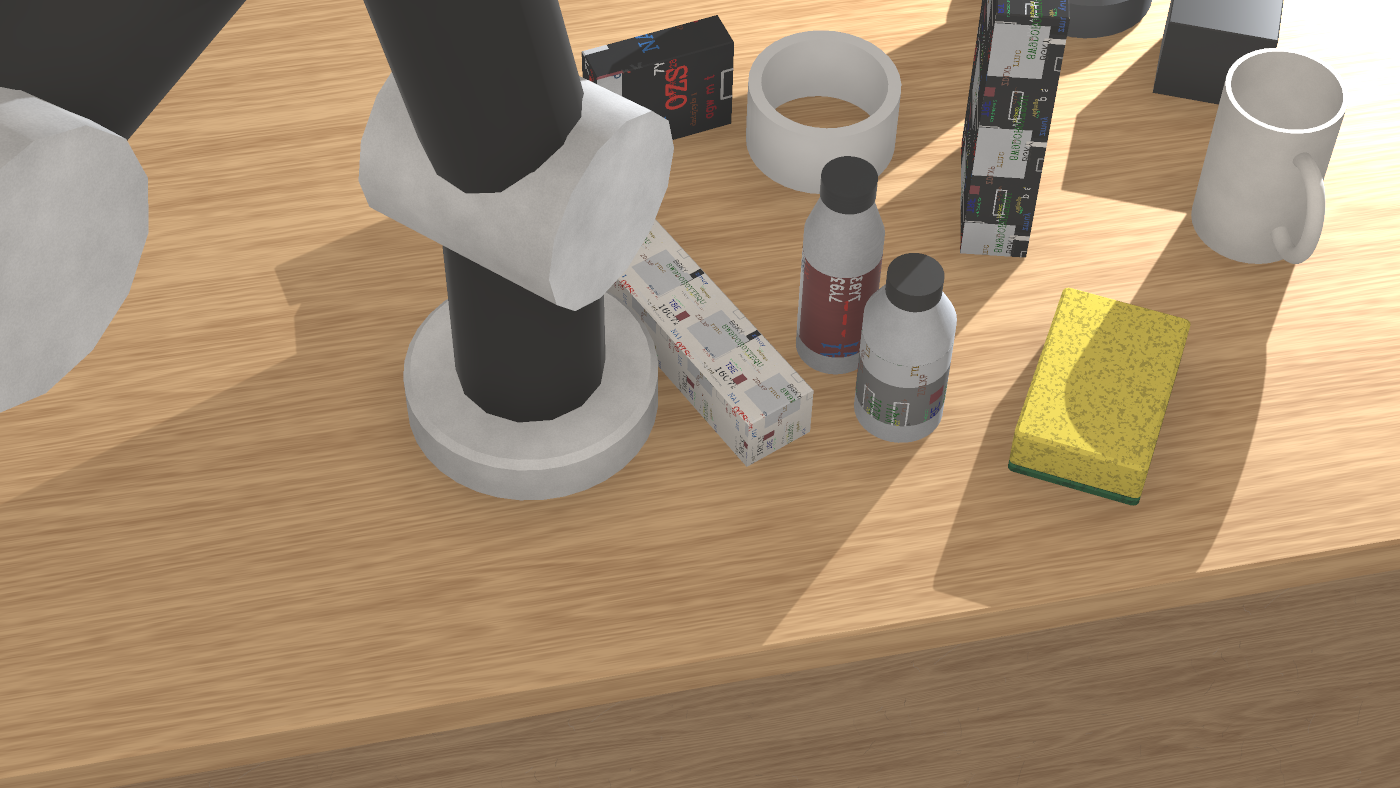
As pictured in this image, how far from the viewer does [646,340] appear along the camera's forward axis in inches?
51.04

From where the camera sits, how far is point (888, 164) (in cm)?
143.1

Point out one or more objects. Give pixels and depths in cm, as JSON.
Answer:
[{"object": "bottle", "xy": [839, 265], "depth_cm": 125.6}, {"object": "box", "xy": [672, 73], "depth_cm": 139.6}]

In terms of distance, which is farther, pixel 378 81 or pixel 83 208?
pixel 378 81

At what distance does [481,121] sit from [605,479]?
0.28 m

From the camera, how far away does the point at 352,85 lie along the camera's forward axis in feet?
4.81

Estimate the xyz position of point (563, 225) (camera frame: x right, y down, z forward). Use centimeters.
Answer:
(-6.4, -7.9, 110.2)

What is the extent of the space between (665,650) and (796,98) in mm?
412

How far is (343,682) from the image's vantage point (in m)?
1.20

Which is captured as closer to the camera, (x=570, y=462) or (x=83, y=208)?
(x=83, y=208)

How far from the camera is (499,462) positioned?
4.085 ft

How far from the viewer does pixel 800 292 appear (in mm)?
1301

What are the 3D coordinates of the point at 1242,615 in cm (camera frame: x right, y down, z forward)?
(46.7, 19.1, 202.5)

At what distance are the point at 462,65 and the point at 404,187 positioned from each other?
0.435 feet

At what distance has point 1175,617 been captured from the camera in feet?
6.64

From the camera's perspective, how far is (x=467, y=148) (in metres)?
1.08

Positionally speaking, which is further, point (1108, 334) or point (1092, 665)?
point (1092, 665)

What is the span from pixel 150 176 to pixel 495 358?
317mm
